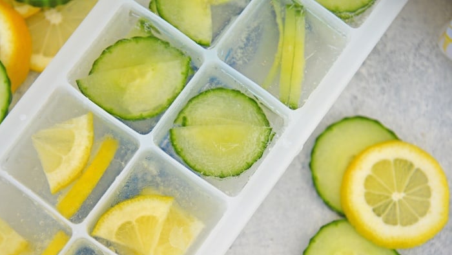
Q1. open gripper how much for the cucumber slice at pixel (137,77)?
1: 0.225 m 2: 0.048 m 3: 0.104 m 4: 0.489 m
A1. 2

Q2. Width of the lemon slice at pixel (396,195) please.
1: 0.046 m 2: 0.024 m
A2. 1

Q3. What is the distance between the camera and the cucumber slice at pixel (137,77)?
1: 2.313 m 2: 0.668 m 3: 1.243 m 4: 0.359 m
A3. 4

